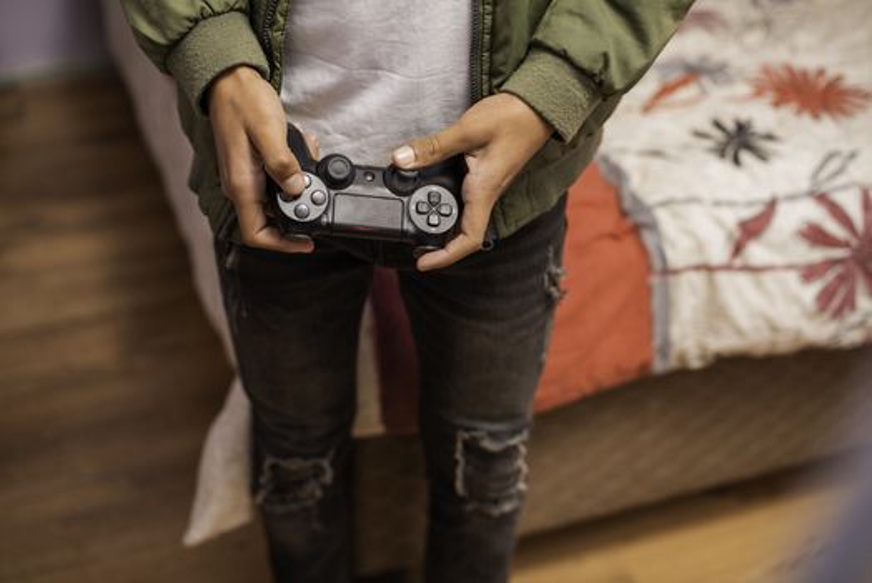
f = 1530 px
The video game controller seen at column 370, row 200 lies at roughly 1246 millimeters from the camera.
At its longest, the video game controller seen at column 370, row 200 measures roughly 158 millimeters.
